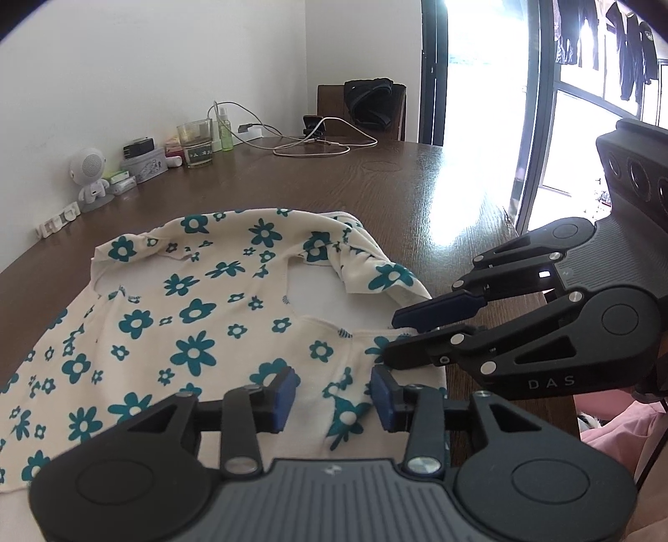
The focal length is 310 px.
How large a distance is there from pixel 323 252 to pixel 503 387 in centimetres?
19.3

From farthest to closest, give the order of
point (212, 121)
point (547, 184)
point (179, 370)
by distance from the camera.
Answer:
point (547, 184), point (212, 121), point (179, 370)

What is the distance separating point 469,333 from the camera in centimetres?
14.4

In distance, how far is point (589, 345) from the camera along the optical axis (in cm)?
9.0

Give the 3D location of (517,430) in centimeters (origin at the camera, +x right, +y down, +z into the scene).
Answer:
(5.2, 3.7, 7.2)

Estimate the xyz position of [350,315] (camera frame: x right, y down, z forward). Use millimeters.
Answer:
(12, 10, 217)

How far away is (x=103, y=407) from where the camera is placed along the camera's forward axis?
146 millimetres

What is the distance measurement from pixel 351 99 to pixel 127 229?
110.6 centimetres

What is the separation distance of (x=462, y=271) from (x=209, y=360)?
22.3 centimetres

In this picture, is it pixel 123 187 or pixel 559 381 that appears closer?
pixel 559 381

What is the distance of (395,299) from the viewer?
21.1 cm

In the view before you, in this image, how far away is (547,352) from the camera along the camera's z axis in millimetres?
107

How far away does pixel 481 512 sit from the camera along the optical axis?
41 millimetres

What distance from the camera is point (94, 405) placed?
0.147 m

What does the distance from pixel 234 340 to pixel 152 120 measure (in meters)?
0.779

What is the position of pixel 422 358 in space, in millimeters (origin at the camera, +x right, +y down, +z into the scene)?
(49, 31, 164)

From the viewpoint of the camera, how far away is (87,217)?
450 mm

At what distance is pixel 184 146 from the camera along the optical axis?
592 millimetres

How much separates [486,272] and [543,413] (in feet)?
0.314

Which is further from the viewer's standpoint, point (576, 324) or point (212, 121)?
point (212, 121)

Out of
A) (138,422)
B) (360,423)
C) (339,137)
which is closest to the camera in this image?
(138,422)

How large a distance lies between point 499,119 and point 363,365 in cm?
173.8

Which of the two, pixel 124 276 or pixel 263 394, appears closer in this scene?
pixel 263 394
